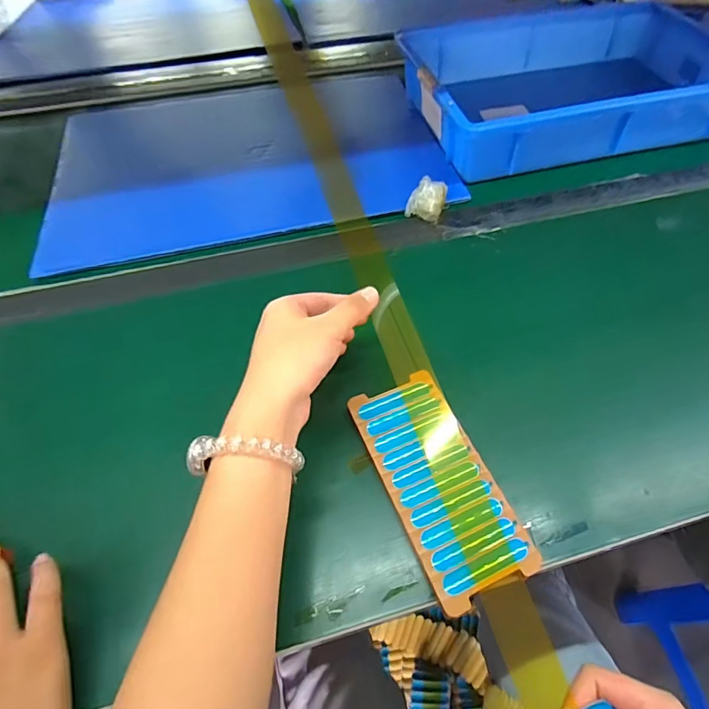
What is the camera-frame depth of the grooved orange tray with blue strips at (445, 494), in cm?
33.9
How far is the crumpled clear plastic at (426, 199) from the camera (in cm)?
51.7
